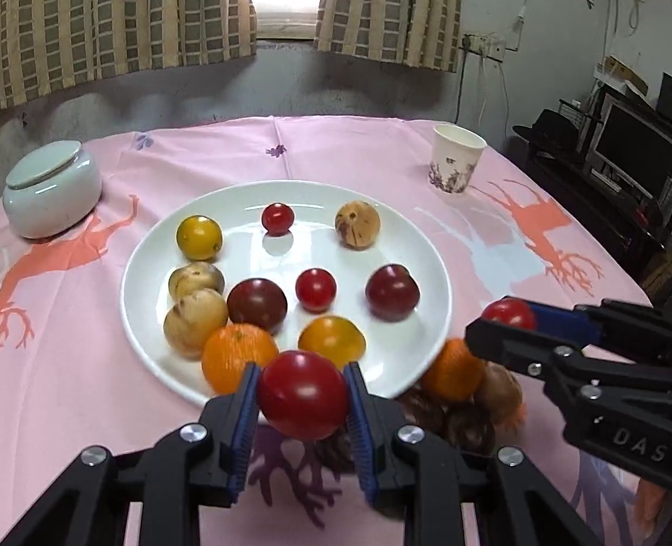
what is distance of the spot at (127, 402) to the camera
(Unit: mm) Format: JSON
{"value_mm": 179}
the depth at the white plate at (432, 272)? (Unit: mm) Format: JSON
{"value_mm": 274}
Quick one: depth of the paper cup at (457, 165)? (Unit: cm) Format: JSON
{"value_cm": 38.6}
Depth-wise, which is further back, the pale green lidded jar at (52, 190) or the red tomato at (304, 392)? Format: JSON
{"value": "pale green lidded jar"}
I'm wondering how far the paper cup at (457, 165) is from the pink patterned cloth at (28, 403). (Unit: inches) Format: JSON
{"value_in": 19.5}
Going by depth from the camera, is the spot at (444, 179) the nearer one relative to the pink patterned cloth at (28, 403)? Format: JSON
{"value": false}
